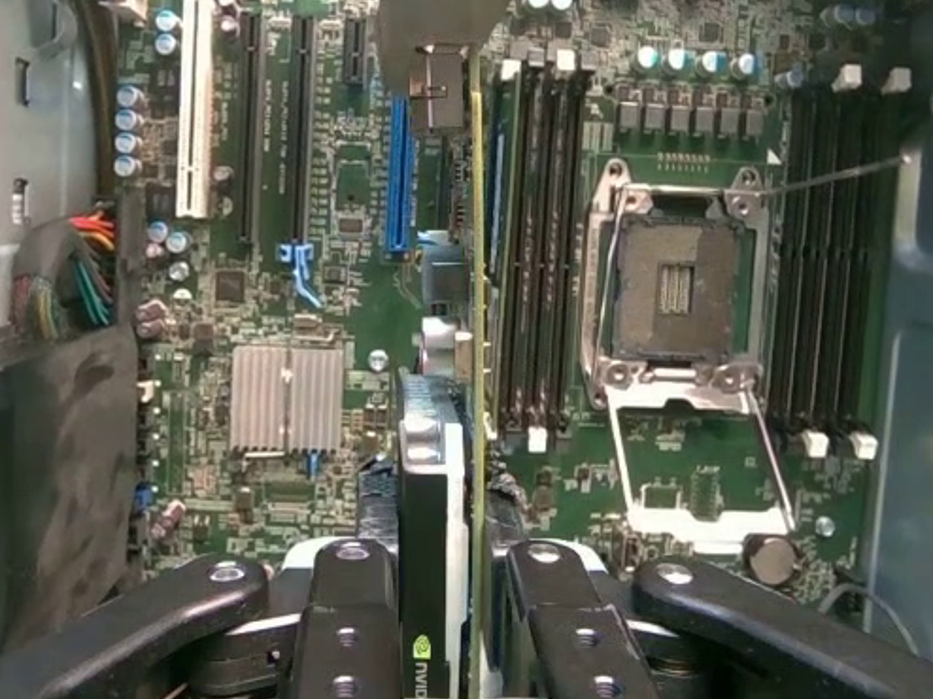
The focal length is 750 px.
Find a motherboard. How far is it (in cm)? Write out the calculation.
Pixel: (646, 74)
Edges: (149, 218), (882, 252)
Apparent size = sqrt((882 - 149)**2 + (252 - 218)**2) = 734 px
True size ~ 30.2 cm
Distance from the camera = focal length * true size / apparent size = 750 * 30.2 / 734 = 30.9 cm
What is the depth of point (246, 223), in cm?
29.7
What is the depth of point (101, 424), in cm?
24.6
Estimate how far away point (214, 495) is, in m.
0.308
